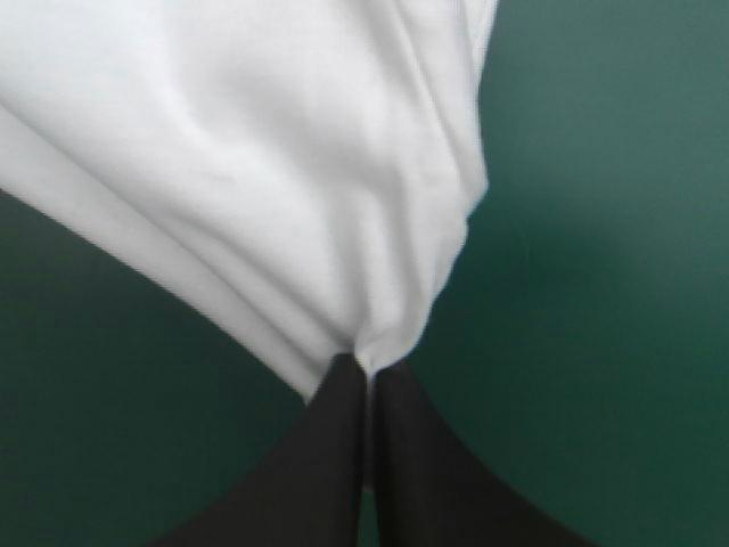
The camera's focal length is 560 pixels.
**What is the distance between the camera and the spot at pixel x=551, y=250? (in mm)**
144

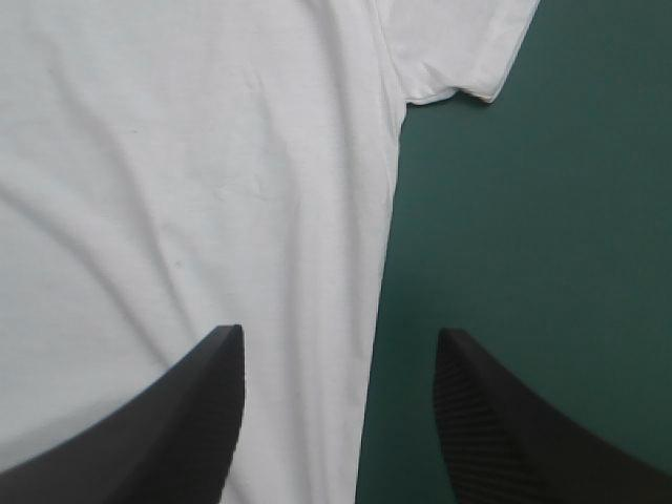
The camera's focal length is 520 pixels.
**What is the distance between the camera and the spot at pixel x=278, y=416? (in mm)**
327

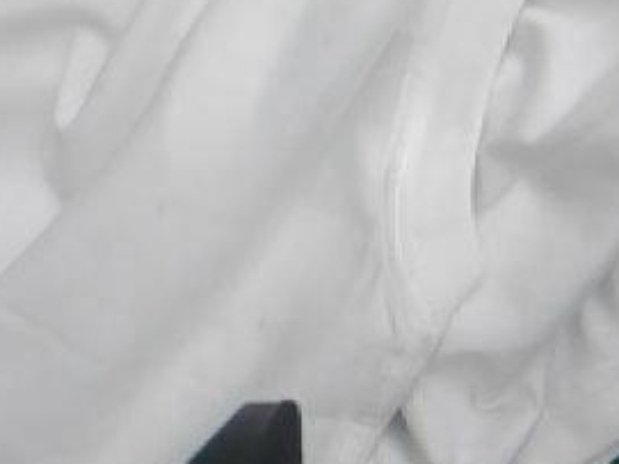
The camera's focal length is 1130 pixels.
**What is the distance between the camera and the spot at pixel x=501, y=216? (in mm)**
315

